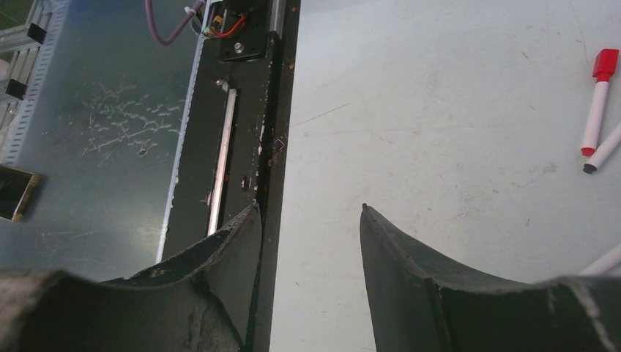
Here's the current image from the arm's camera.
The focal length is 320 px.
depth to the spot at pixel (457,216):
11.9 in.
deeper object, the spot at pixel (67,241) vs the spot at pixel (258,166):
The spot at pixel (67,241).
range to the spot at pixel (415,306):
2.8 in.
